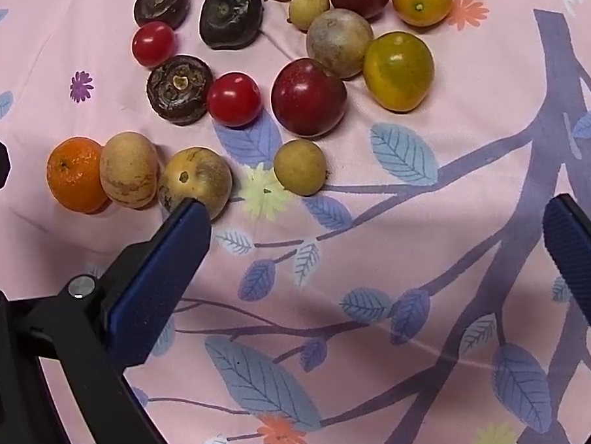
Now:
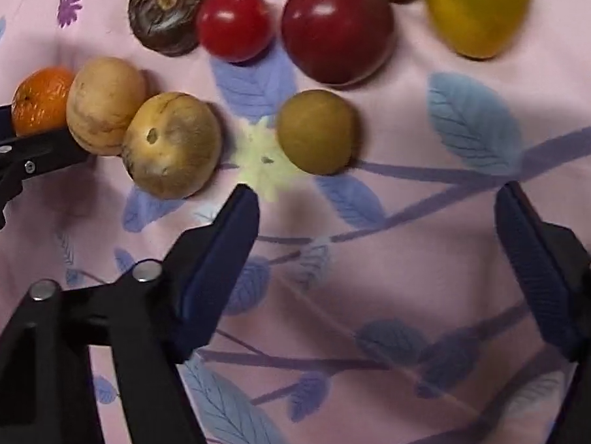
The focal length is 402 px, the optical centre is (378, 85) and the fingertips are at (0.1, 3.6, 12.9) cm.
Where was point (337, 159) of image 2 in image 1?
[316, 185]
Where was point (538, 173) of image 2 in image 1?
[450, 182]
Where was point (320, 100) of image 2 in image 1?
[303, 145]
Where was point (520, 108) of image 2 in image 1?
[433, 141]
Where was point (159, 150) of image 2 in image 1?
[191, 186]
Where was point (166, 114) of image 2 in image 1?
[195, 161]
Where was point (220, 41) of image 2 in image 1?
[225, 112]
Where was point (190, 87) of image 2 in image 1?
[204, 145]
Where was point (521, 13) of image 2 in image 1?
[429, 80]
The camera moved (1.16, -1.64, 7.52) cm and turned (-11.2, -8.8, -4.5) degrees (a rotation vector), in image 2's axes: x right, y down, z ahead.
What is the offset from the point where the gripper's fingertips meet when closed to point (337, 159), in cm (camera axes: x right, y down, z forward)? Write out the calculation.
Match in image 1: (316, 185)
Lens distortion: small
With the camera's turn undone = (316, 185) rotated by (11.2, 8.8, 4.5) degrees = (375, 101)
Shift in y = 101 - 159 = -58 px
Pixels from centre = 101 - 85 = 16 px
Depth = (focal length * move down - pixels from centre * move ahead) / shift = (402 * (-1.64) - 16 * 7.52) / (-58) = (-659.28 - 120.32) / (-58) = -779.6 / (-58) = 13.4 cm
Right of the camera = (x - centre x) * depth / focal length = (337 - 378) * 13.4 / 402 = -1.4 cm
Down from the camera = (y - centre y) * depth / focal length = (159 - 85) * 13.4 / 402 = 2.5 cm
From the fingertips = (right, down, depth) - fingertips = (-1.4, 2.5, 13.4) - (0.1, 3.6, 12.9) = (-1.5, -1.1, 0.5) cm
Is that point where the fingertips would close? maybe
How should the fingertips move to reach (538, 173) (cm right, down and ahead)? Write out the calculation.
Match in image 1: (450, 182)
Lens distortion: large, but it has little effect on this depth
With the camera's turn undone = (450, 182) rotated by (11.2, 8.8, 4.5) degrees = (508, 111)
Shift in y = 111 - 173 = -62 px
Pixels from centre = 111 - 85 = 26 px
Depth = (focal length * move down - pixels from centre * move ahead) / shift = (402 * (-1.64) - 26 * 7.52) / (-62) = (-659.28 - 195.52) / (-62) = -854.8 / (-62) = 13.8 cm
Right of the camera ~ 5.9 cm
Down from the camera ~ 3.3 cm
From the fingertips = (right, down, depth) - fingertips = (5.9, 3.3, 13.8) - (0.1, 3.6, 12.9) = (5.8, -0.3, 0.9) cm
Is that point where the fingertips would close? no
